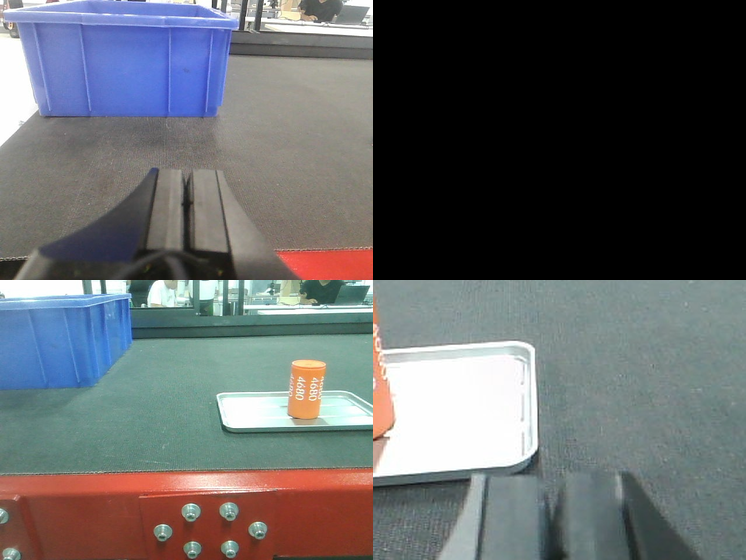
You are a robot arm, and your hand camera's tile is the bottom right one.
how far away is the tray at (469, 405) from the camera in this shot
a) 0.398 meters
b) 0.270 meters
a

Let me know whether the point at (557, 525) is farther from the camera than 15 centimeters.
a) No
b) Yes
a

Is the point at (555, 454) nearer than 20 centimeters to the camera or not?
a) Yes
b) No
b

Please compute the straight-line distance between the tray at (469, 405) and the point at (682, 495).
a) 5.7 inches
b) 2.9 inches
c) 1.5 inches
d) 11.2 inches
a

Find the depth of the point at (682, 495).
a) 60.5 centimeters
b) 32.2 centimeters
b

